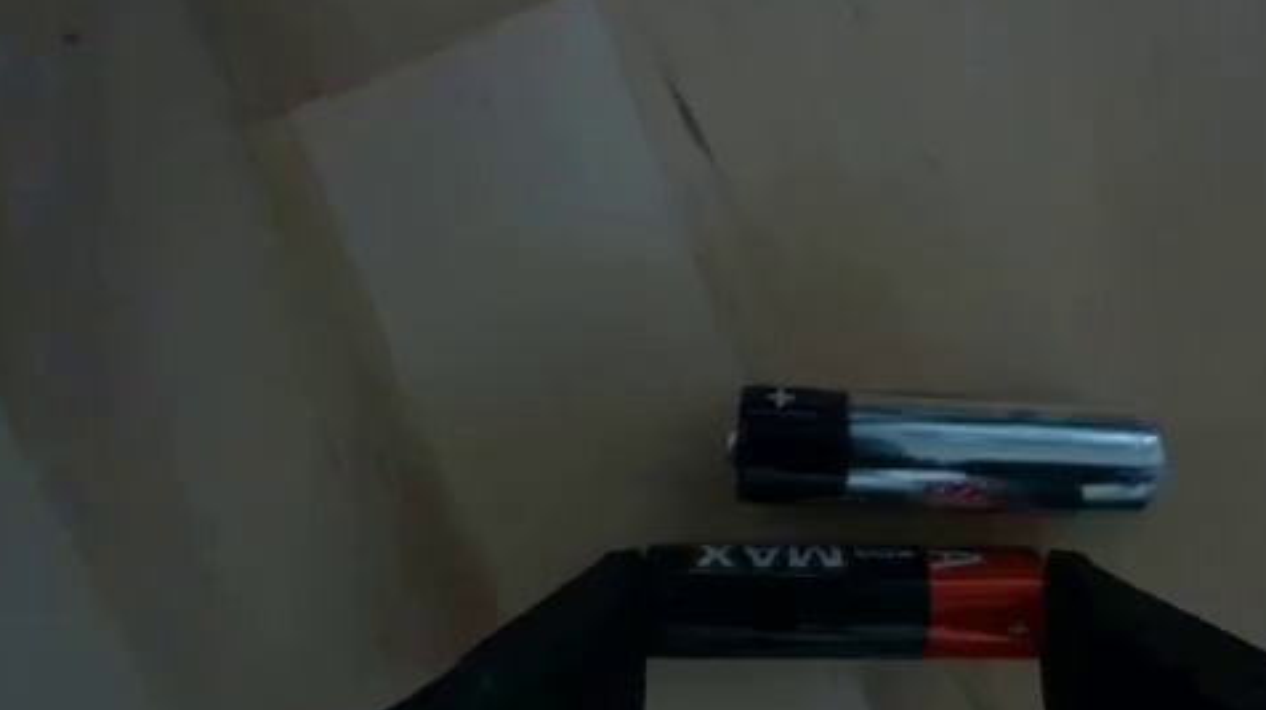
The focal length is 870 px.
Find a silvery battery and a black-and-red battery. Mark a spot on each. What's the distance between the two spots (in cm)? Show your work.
Silvery battery: at (953, 450), depth ~ 9.8 cm
Black-and-red battery: at (847, 604), depth ~ 10.1 cm
Gap across the image ~ 2.2 cm
Depth gap = 10.1 - 9.8 = 0.3 cm
Distance = sqrt(gap across the image**2 + depth gap**2) = sqrt(2.2**2 + 0.3**2) = 2.2 cm
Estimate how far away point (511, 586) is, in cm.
11.4
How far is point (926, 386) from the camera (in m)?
0.109
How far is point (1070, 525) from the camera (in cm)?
11.1
